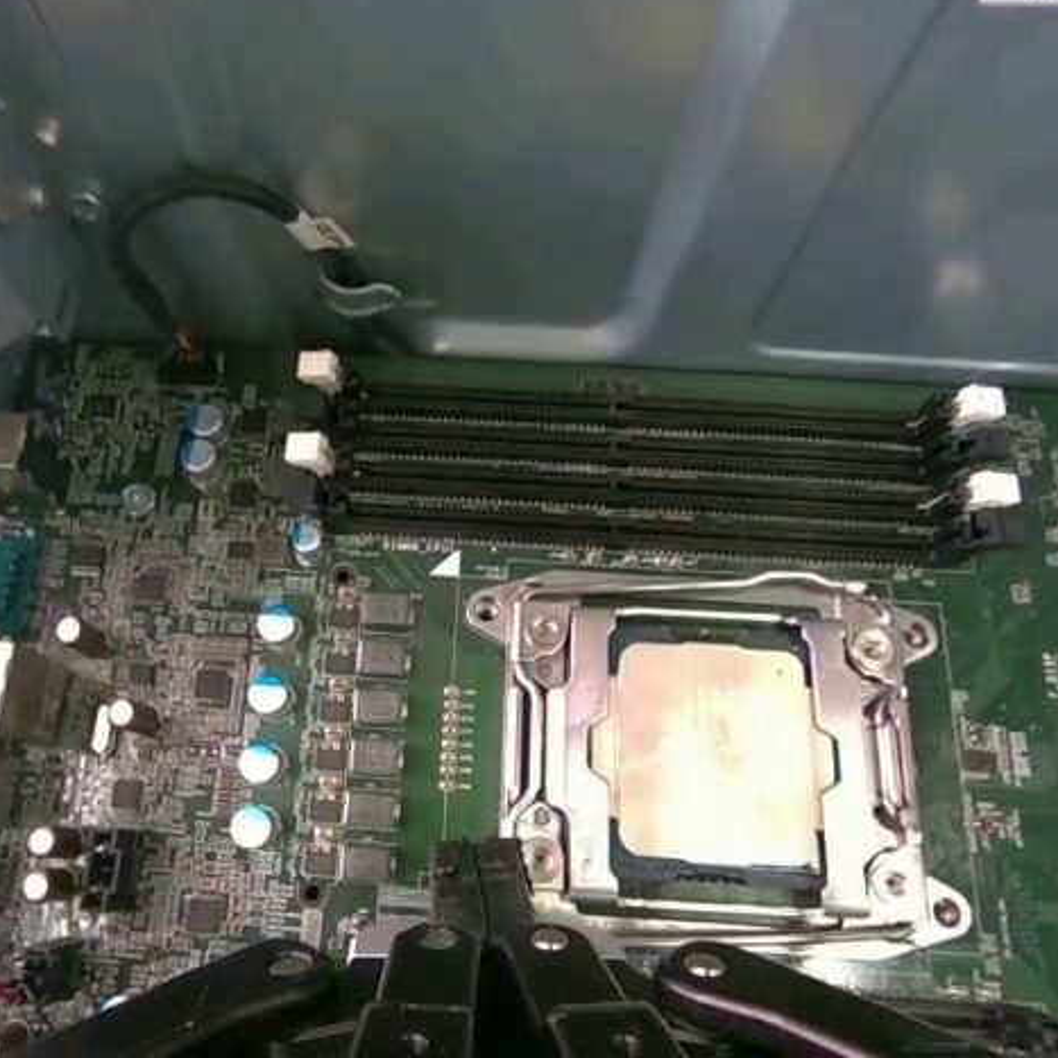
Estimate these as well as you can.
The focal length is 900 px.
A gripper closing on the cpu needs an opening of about 5 cm.
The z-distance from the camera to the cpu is 18 cm.
